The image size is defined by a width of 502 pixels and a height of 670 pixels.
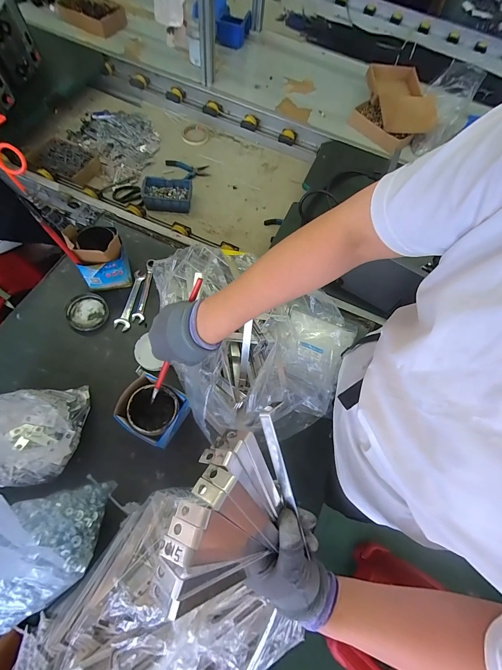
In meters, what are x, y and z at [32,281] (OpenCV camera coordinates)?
(-0.839, -0.207, 1.161)

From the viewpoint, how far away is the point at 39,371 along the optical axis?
62.7 cm

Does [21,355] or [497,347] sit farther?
[21,355]

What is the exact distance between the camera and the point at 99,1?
1.129 meters

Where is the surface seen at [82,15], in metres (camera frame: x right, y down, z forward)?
(-0.609, -1.152, 1.090)

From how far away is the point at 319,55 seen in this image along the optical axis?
1.264 meters

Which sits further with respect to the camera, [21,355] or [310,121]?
[310,121]

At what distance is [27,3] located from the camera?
112.7cm

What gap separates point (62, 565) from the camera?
428 mm

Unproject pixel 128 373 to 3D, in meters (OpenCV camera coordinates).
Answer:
(-0.261, 0.082, 0.643)

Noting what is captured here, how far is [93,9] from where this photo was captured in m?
1.143

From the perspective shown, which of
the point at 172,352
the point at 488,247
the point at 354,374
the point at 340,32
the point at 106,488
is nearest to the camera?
the point at 488,247

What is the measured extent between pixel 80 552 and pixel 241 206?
935 mm

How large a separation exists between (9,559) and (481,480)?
53.3 cm

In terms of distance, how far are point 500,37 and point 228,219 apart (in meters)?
2.034

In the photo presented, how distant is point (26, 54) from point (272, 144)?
80.1 cm

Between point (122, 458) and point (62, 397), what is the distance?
0.523 ft

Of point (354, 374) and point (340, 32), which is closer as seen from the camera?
point (354, 374)

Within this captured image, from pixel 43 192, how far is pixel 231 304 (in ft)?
2.595

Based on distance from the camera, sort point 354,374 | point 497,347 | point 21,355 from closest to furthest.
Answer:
point 497,347 → point 354,374 → point 21,355

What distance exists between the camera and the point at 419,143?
1.024 meters

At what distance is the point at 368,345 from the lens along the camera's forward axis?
48.3cm

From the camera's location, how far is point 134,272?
0.740 meters
